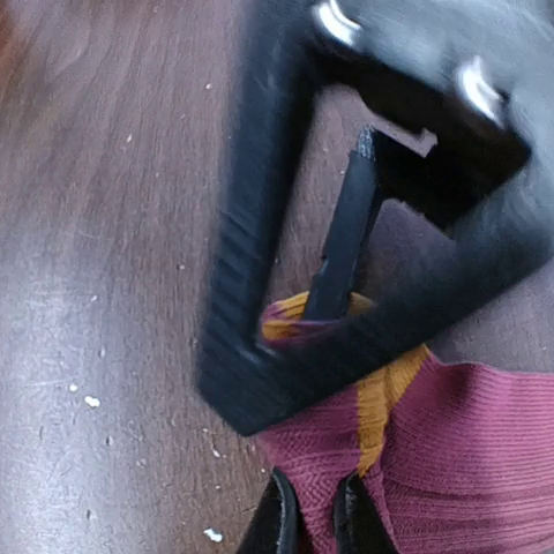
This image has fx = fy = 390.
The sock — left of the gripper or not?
no
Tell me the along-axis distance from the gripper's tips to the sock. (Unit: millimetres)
approximately 18 millimeters
